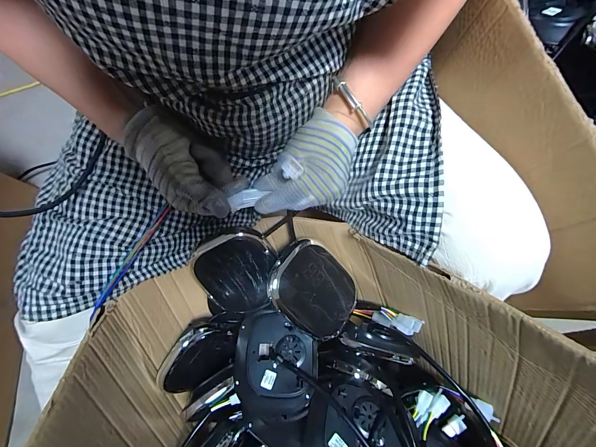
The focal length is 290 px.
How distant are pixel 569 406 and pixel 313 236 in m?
0.314

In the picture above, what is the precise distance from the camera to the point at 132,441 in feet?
1.162

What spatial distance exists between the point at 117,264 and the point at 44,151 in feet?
2.850

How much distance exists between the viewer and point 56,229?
34.0cm

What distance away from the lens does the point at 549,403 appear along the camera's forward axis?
0.281 metres

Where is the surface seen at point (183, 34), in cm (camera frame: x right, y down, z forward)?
(-7.6, -12.5, 19.0)

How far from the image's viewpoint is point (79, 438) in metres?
0.270

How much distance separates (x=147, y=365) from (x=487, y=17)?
591mm

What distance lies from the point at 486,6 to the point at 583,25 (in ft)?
0.604

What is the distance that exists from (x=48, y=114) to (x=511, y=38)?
123.5 cm

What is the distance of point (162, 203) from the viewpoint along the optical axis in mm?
369

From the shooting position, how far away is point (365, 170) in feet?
1.068

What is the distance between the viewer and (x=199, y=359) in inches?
18.53

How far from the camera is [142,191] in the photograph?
0.355 meters

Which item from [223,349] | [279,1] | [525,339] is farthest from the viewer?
[223,349]

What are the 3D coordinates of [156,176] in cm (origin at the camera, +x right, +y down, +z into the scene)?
(-13.9, -4.6, 28.3)

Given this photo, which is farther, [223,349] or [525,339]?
[223,349]

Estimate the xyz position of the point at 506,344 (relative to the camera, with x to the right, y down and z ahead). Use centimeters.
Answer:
(20.0, 11.6, 28.0)

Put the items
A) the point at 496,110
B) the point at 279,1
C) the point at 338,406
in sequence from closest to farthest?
1. the point at 279,1
2. the point at 496,110
3. the point at 338,406

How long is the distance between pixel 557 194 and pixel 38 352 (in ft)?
1.993

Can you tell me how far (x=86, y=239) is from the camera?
1.073ft

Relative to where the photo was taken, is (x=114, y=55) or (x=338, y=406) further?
(x=338, y=406)

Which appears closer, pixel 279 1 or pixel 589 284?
pixel 279 1
